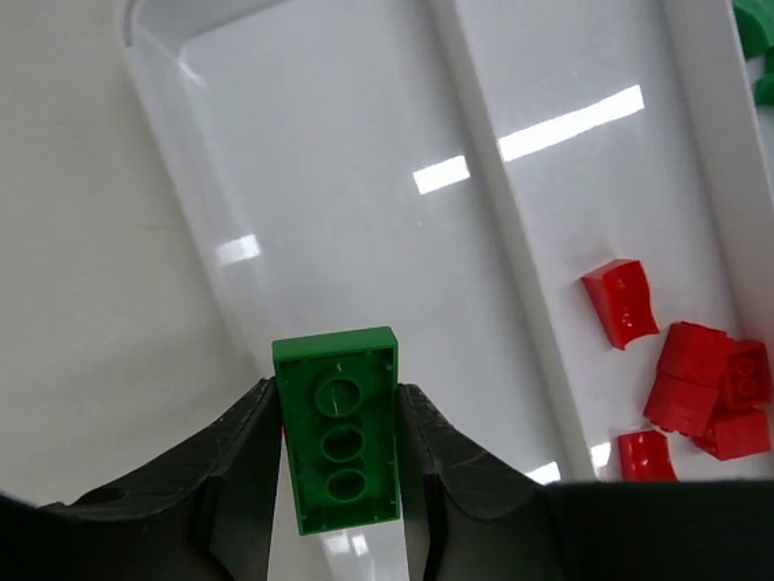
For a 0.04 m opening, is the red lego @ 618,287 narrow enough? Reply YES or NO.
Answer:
YES.
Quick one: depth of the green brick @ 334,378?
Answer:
The green brick @ 334,378 appears at a camera distance of 0.132 m.
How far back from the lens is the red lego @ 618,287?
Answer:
The camera is separated from the red lego @ 618,287 by 0.199 m.
